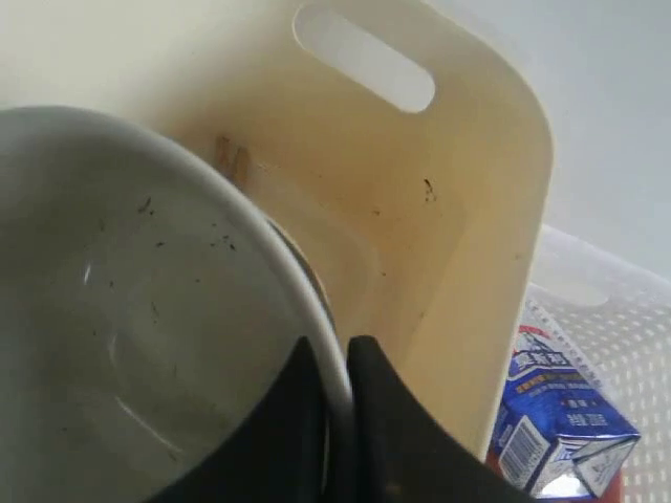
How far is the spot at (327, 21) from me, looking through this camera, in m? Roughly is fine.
0.25 metres.
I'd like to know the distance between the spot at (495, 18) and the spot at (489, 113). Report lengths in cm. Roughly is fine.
4 centimetres.
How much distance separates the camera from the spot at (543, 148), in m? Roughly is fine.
0.20 metres.
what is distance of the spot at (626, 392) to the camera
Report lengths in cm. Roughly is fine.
29 centimetres.
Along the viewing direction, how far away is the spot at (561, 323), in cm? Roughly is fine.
30 centimetres.
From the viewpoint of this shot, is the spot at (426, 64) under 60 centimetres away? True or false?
True.
